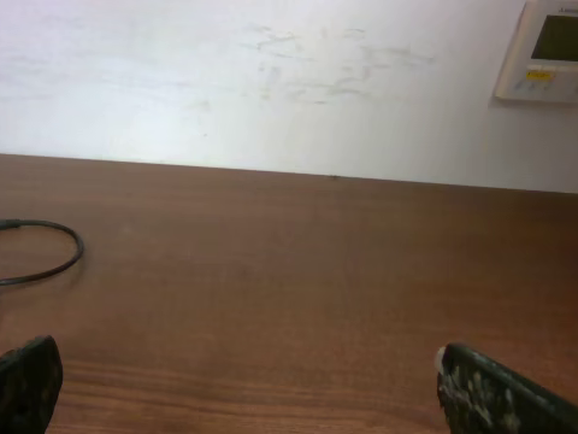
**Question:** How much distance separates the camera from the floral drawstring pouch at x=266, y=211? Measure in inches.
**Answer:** Not in the image.

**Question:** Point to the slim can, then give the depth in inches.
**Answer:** Not visible.

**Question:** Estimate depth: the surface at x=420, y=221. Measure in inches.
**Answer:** 21.2

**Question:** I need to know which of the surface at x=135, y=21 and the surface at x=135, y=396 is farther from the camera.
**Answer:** surface at x=135, y=21

